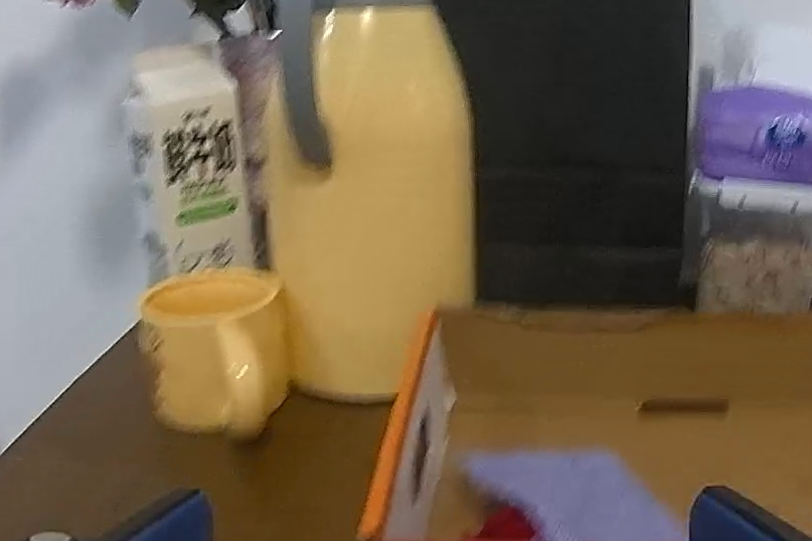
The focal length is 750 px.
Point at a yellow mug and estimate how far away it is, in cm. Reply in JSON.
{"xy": [212, 350], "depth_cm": 43.0}
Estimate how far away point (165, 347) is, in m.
0.44
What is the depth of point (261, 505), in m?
0.39
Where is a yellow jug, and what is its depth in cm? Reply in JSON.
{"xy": [368, 199], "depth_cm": 45.0}
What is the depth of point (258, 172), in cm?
57.6
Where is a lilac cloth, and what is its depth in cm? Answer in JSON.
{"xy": [570, 492], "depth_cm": 36.7}
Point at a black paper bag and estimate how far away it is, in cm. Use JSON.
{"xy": [580, 109], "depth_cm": 56.5}
